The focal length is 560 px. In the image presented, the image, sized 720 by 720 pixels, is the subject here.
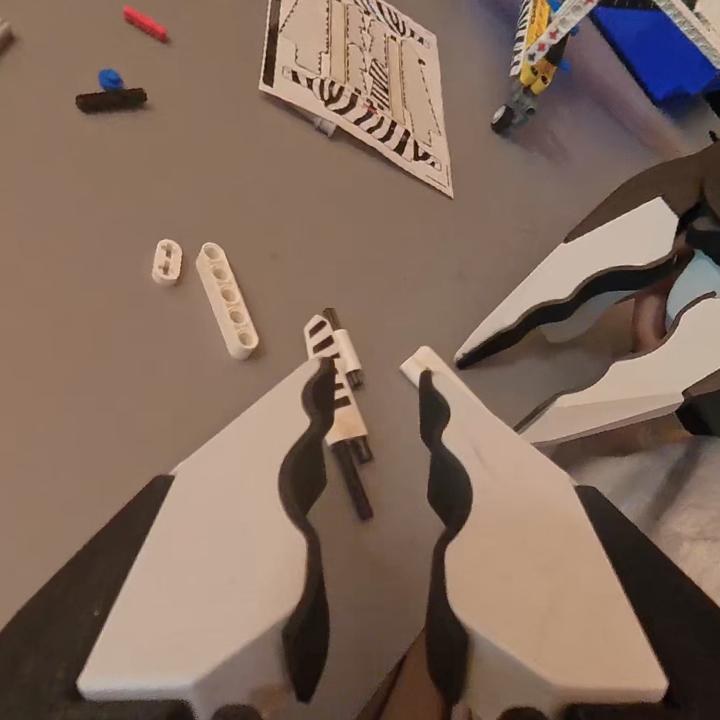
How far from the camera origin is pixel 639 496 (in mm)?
249

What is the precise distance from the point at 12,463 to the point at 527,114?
32.2 cm

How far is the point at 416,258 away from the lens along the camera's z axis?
0.257m

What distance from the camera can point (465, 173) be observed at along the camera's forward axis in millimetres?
315

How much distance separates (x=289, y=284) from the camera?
8.26 inches

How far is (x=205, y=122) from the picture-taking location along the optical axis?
0.229 m

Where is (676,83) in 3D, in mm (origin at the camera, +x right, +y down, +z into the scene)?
(299, -254, 542)

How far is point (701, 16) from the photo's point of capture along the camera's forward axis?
39.2cm

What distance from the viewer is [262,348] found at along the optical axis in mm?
190

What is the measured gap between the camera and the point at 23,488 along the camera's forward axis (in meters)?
0.134

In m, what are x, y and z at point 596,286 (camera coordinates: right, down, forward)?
(0.096, -0.028, 0.224)

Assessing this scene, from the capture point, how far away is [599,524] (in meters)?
0.082

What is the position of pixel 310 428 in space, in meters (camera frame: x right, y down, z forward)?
(-0.009, 0.014, 0.107)
